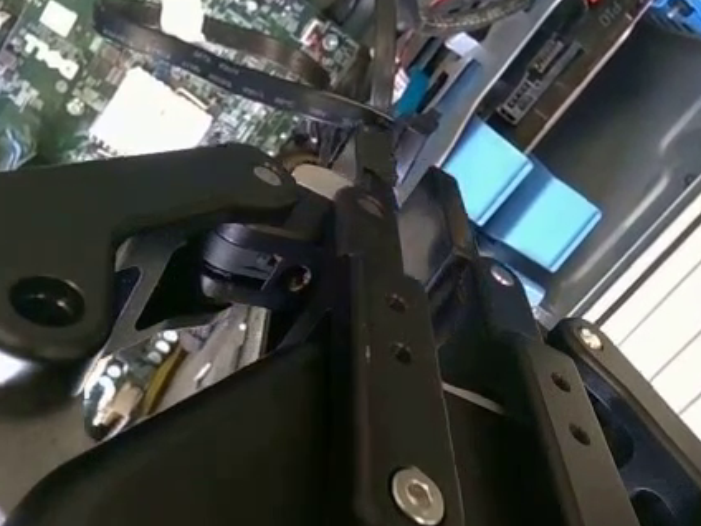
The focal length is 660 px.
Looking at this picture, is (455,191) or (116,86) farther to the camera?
(116,86)

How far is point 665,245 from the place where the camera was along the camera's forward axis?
201 mm

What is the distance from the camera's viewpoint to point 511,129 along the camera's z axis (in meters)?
0.198

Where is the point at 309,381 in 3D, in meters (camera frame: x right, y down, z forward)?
(-0.005, 0.015, 0.084)

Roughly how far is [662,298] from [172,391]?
30.0cm

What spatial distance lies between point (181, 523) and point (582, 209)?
0.174m

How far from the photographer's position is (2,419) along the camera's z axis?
6.8 centimetres

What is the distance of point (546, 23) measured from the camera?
18.9 cm

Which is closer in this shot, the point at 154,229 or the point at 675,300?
the point at 154,229

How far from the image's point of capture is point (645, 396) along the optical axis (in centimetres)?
10.6

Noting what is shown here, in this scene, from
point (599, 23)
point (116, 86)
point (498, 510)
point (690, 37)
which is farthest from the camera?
point (116, 86)

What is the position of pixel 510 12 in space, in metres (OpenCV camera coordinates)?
(0.053, -0.083, 0.208)

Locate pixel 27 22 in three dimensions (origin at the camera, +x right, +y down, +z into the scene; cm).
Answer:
(-14.9, -11.1, 29.7)

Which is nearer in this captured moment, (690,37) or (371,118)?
(371,118)

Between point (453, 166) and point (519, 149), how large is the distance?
2.2 centimetres

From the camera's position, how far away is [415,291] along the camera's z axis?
0.098 meters

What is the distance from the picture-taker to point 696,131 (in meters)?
0.215

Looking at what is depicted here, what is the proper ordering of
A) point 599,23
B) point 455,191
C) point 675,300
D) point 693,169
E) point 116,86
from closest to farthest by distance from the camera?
1. point 455,191
2. point 599,23
3. point 693,169
4. point 116,86
5. point 675,300

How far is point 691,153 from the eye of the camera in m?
0.211

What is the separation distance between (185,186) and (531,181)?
0.142m

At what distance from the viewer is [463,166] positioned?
0.649 feet

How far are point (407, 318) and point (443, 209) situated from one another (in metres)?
0.052

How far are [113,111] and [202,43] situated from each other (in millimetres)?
128
